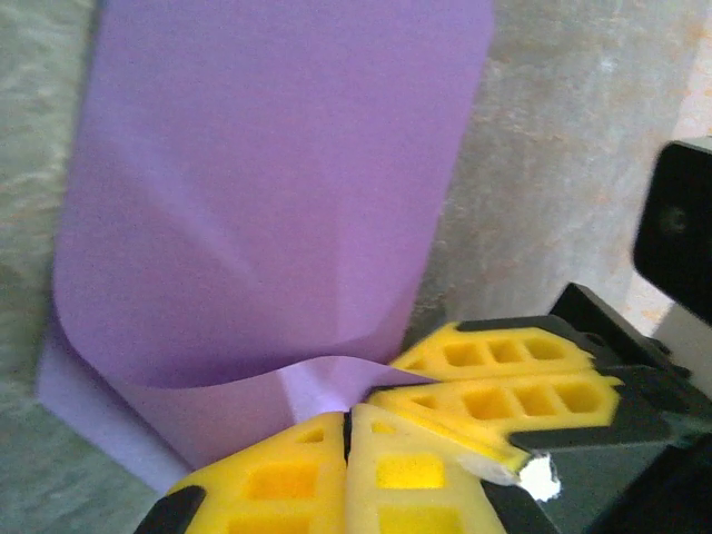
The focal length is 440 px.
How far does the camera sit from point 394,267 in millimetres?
125

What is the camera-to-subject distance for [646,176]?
1.406ft

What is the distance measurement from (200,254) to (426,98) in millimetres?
75

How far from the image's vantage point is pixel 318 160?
93 millimetres

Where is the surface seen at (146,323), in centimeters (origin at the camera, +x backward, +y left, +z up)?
(-7.2, 3.4, -0.9)

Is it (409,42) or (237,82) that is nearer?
(237,82)

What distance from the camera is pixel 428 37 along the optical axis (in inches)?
4.38

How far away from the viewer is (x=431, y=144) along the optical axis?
12.4 cm

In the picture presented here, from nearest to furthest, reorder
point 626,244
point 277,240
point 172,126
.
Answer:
point 172,126 < point 277,240 < point 626,244

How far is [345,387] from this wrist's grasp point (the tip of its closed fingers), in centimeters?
1.4

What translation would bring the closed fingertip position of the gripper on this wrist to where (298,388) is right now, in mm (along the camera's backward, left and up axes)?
(-3, 13, 8)

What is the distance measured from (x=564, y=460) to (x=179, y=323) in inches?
3.39

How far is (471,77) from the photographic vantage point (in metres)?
0.13

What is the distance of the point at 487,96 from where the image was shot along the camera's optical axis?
14.2 cm

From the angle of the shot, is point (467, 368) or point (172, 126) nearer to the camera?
point (172, 126)

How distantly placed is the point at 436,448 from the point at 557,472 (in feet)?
0.15

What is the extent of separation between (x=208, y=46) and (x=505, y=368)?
0.341ft

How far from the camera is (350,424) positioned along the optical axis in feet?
0.27

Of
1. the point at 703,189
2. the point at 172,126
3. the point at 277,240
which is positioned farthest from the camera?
the point at 703,189

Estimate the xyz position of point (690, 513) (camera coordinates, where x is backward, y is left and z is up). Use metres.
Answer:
(-0.114, -0.089, -0.064)

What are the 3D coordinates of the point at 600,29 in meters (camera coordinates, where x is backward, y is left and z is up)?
(-0.213, -0.123, 0.117)

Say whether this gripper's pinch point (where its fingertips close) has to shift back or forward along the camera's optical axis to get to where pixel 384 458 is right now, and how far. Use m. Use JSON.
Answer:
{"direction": "back", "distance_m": 0.023}

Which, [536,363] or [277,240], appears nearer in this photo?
[277,240]

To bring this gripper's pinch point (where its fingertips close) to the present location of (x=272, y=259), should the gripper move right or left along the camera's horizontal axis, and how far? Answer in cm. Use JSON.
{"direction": "left", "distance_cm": 1.7}

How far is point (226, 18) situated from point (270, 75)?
0.01 metres

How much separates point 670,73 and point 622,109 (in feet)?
0.54

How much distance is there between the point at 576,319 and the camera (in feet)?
0.51
